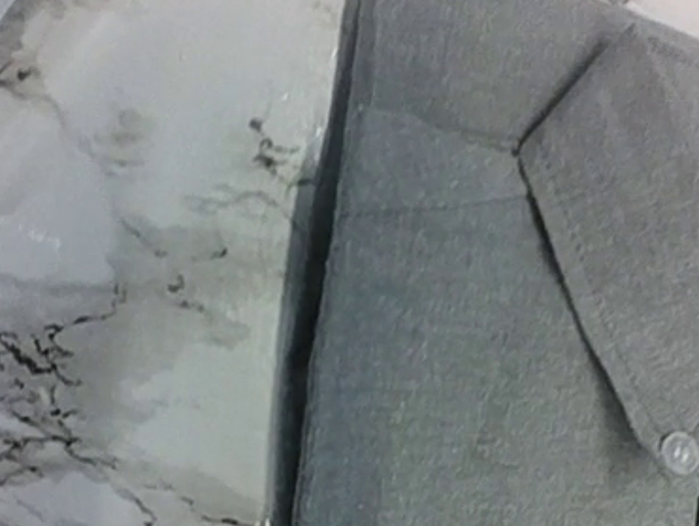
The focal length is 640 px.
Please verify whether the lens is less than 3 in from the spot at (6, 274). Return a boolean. False
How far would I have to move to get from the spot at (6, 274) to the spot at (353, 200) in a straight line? The segment joining the spot at (6, 274) and the spot at (353, 200) has a length of 3.7 in.
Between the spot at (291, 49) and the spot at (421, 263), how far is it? The distance from the spot at (421, 263) to the spot at (291, 49) is 2.7 in.
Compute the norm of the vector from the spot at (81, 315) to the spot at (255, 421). Straight-line distance, the spot at (81, 315) to the spot at (255, 421): 2.1 in.
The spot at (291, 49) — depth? From the viewpoint of this photo, the spot at (291, 49) is 6.6 in away.
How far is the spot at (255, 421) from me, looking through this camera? The camera sees the spot at (255, 421) at a depth of 6.4 in.
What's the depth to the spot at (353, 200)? Seen from the camera, the spot at (353, 200) lies at a depth of 6.5 in.
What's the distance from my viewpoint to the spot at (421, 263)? The spot at (421, 263) has a depth from the camera of 6.6 in.
